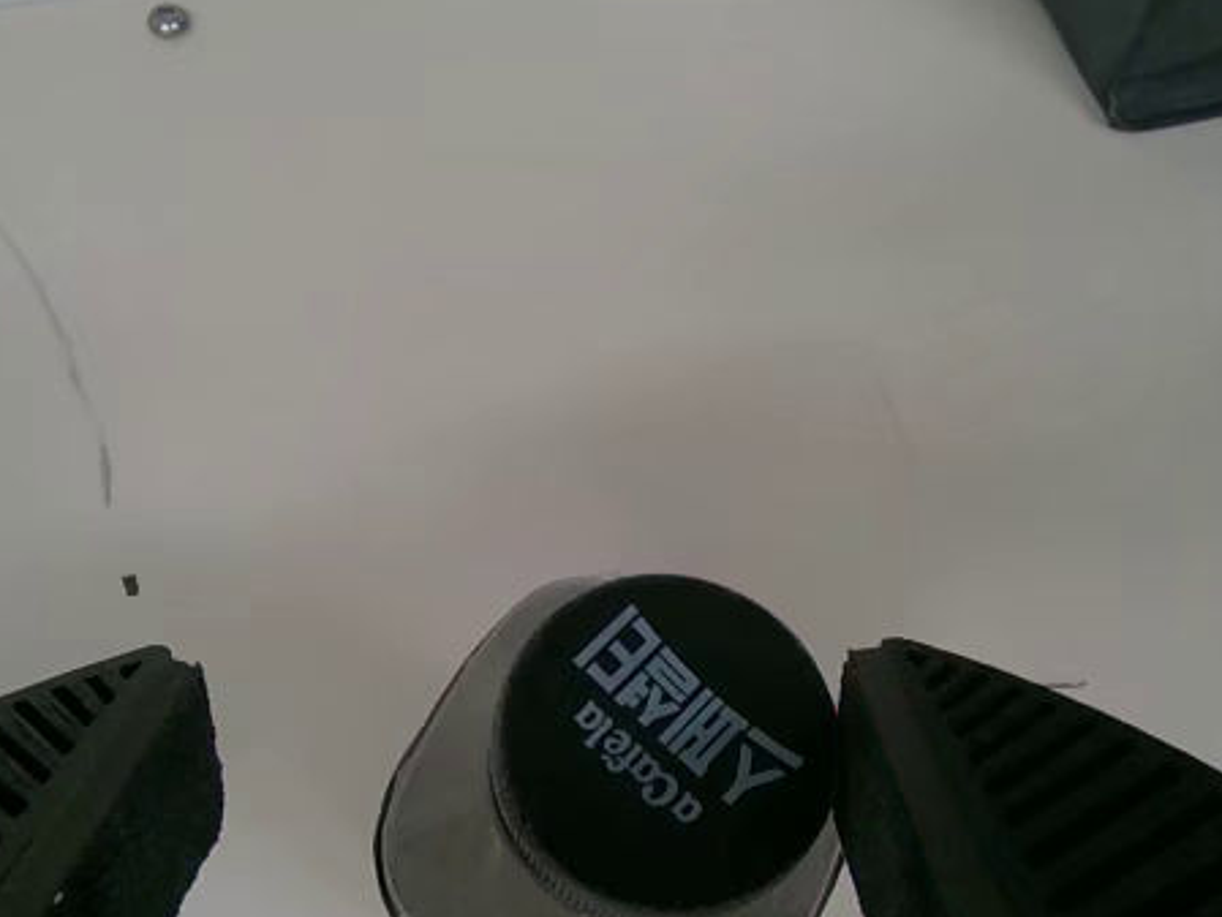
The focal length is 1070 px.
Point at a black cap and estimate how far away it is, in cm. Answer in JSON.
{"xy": [662, 752], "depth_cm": 11.1}
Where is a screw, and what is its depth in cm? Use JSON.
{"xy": [167, 23], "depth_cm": 35.8}
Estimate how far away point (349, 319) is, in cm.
32.3
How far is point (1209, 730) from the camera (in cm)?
30.0
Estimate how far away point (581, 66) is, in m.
0.367
